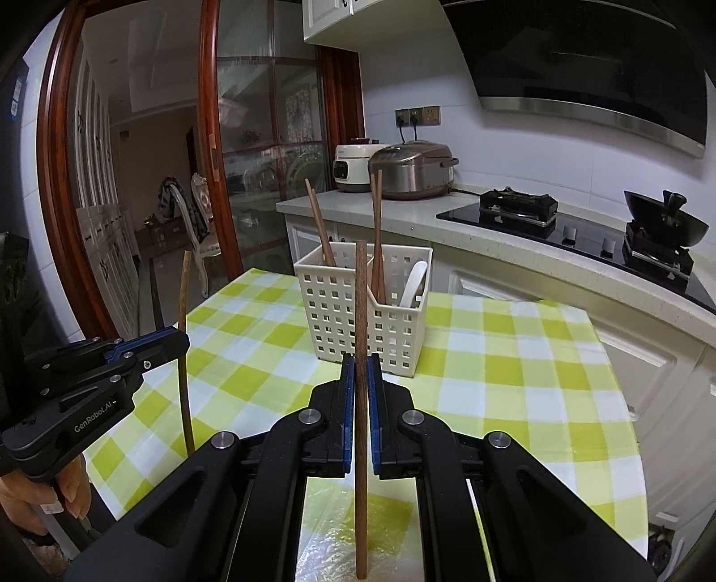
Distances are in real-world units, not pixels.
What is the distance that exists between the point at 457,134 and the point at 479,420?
115.0cm

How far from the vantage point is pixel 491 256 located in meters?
0.533

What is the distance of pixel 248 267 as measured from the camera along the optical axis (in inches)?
52.21

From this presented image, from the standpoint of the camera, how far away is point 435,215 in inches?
28.16

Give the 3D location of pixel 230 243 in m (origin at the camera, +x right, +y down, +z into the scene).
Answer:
(-0.603, -0.244, 1.173)

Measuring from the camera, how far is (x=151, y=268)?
126.57 inches

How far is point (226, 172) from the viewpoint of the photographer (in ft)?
3.508

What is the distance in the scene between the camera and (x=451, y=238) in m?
0.594

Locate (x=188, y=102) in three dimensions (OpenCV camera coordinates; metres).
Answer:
(-2.914, -3.275, 3.130)

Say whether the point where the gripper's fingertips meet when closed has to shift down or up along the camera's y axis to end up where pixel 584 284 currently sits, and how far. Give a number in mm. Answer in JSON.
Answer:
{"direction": "up", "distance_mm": 59}

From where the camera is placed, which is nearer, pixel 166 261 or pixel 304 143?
pixel 304 143

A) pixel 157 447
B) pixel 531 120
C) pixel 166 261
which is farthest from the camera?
pixel 166 261

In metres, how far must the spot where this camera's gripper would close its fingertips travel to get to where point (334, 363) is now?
0.258

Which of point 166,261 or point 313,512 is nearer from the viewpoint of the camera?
point 313,512

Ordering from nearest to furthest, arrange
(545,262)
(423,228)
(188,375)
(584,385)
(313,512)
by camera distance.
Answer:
1. (313,512)
2. (584,385)
3. (188,375)
4. (545,262)
5. (423,228)

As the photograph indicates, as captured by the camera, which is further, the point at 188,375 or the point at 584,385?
the point at 188,375

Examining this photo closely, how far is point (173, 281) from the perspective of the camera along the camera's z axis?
2704 mm

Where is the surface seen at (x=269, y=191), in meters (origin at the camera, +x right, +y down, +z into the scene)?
(-0.459, -0.526, 1.274)

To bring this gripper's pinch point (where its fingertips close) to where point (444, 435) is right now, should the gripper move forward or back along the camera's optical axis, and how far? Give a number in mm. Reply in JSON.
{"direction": "back", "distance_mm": 59}

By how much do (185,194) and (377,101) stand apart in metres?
1.707

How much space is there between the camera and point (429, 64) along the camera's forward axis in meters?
0.902

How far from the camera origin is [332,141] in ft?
4.480

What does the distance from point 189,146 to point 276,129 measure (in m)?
4.517

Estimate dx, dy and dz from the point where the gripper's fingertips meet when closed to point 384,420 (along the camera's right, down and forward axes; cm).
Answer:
(0.6, 0.2, -4.9)

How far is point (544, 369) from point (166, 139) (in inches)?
228.91

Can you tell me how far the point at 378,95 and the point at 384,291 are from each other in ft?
4.416

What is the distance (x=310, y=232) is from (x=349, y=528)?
103.3 cm
